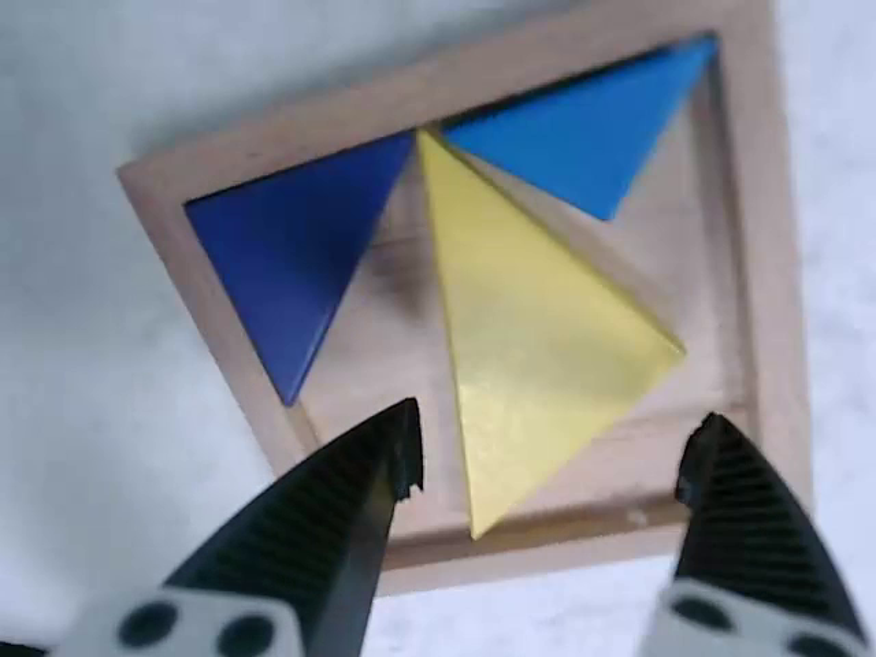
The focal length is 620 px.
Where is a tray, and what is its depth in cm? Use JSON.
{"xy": [771, 275], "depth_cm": 12.9}
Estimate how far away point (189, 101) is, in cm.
12.3
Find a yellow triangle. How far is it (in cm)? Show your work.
Location: (539, 356)
Edges: (448, 335), (641, 308)
Span in pixels = sqrt((641 - 448)^2 + (335 - 308)^2) = 195 px
Real span: about 4.4 cm
Depth = focal length * real span / span in pixels = 620 * 4.4 / 195 = 14.0 cm
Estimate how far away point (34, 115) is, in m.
0.124
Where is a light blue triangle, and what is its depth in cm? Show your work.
Location: (604, 122)
Edges: (575, 78), (618, 203)
Span in pixels = sqrt((618 - 575)^2 + (203 - 78)^2) = 132 px
Real span: about 2.5 cm
Depth = focal length * real span / span in pixels = 620 * 2.5 / 132 = 11.7 cm
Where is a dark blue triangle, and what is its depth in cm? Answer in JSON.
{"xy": [294, 260], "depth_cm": 13.4}
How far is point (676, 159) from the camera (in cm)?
12.3
